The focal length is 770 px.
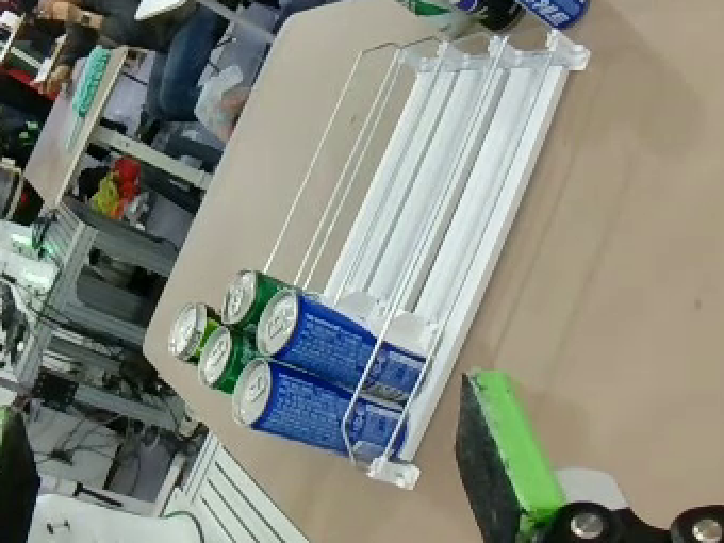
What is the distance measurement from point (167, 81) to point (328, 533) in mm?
2742

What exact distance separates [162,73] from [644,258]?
2938mm

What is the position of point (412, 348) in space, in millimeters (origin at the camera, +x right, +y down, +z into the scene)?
(40, 60, 610)

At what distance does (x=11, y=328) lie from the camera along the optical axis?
8.636ft

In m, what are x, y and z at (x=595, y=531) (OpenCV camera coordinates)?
(0.033, 0.037, 0.103)

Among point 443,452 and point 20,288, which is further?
point 20,288

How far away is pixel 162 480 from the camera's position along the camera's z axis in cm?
302.2

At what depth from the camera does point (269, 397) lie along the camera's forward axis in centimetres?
54.2

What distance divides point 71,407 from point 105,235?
846 millimetres

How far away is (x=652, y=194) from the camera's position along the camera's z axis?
1.659ft

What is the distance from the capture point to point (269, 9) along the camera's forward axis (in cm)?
352.6

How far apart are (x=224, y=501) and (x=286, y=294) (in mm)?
627

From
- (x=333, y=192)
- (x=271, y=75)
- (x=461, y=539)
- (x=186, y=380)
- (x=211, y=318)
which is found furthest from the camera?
(x=271, y=75)

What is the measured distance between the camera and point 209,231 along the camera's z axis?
1124 mm

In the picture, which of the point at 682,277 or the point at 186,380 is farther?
the point at 186,380

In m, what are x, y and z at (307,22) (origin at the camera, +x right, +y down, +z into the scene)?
(-0.077, -0.370, 1.116)

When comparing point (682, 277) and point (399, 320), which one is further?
point (399, 320)

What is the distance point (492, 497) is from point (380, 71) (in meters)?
0.803

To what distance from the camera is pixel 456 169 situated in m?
0.682

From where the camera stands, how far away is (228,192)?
3.668ft

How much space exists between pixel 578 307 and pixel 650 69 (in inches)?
7.33

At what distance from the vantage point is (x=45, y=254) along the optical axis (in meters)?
2.622

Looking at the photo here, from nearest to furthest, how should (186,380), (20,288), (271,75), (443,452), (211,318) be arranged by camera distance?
(443,452), (211,318), (186,380), (271,75), (20,288)
